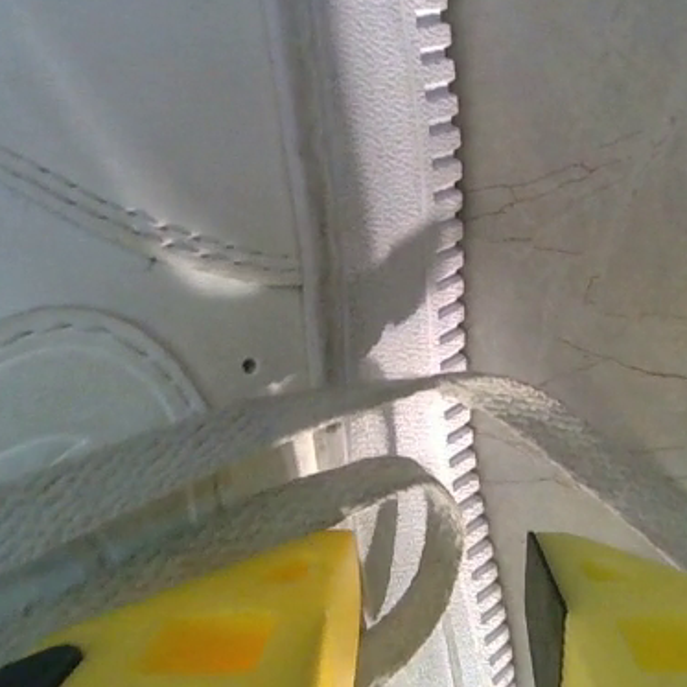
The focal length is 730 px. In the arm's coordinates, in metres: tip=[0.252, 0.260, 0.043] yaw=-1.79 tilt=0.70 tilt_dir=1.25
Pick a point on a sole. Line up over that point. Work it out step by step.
Sole: pixel (374, 128)
Spot straight below the gripper: (547, 475)
Offset right in the image ≈ -0.024 m
Offset up in the image ≈ 0.052 m
Image right, in the arm's axes = (cos(yaw), sin(yaw)) = (cos(-1.79), sin(-1.79)) = (-0.217, -0.976)
Image up, in the arm's axes = (-sin(yaw), cos(yaw)) = (0.976, -0.217)
Move = offset right · image right + offset up · image up = -0.024 · (-0.217, -0.976) + 0.052 · (0.976, -0.217) = (0.056, 0.012) m
New position = tip + move = (0.252, 0.260) + (0.056, 0.012) = (0.308, 0.272) m
Distance to move = √(0.056² + 0.012²) = 0.057 m
Lined up already (within 0.02 m)? 0.057 ≥ 0.02, so no
